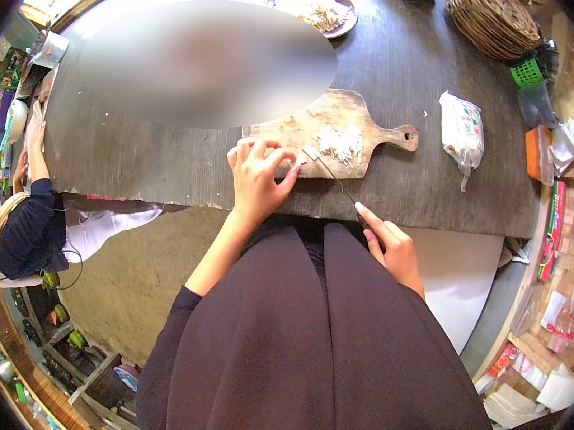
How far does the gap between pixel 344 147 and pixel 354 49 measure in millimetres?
222

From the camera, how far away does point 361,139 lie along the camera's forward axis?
1.134 feet

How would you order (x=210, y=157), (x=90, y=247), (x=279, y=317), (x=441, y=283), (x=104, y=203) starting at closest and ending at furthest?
1. (x=279, y=317)
2. (x=210, y=157)
3. (x=441, y=283)
4. (x=90, y=247)
5. (x=104, y=203)

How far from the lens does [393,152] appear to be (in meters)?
0.362

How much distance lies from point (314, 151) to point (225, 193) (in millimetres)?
171

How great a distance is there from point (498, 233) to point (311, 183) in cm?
53.9

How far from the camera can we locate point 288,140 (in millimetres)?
354

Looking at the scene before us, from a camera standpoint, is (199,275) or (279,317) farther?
(199,275)

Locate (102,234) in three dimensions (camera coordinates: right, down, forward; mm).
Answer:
(-835, 91, 740)

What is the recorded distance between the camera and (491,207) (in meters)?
0.376

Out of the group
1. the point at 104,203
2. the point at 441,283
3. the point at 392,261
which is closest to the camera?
the point at 392,261

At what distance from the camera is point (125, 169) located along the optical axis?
0.382m

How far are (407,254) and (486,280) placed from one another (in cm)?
60.7

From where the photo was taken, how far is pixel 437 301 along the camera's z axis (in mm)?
536

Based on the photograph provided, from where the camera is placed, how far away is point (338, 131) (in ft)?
1.141

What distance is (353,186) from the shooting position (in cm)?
37.6

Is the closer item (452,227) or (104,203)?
(452,227)

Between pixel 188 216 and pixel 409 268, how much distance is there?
1382 mm

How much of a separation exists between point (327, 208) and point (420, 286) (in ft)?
0.681

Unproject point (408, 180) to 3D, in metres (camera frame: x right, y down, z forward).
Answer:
(0.230, -0.065, 0.373)

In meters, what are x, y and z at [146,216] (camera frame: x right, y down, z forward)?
(-0.842, 0.012, 1.139)

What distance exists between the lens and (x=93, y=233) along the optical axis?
2.179 ft

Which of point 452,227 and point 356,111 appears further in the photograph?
point 452,227
